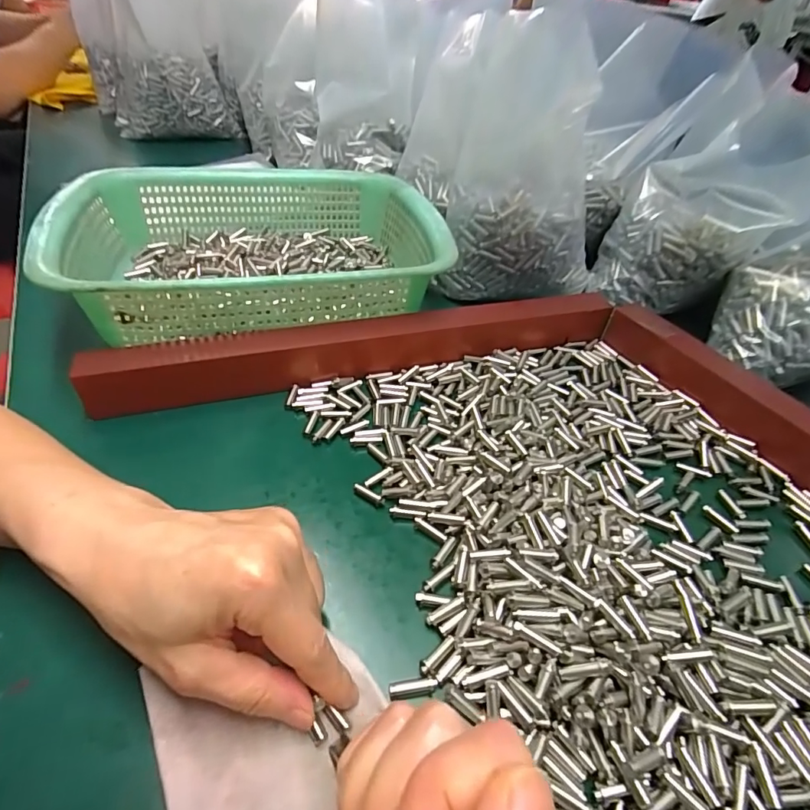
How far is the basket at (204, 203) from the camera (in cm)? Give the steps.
Endpoints: (21, 265), (452, 235)
Real size ≈ 37.5 cm
Apparent size = √((452 − 21)² + (265 − 235)²) = 432 px
Focal length ≈ 470 px
Depth = focal length × real size / apparent size = 470 × 37.5 / 432 = 40.8 cm
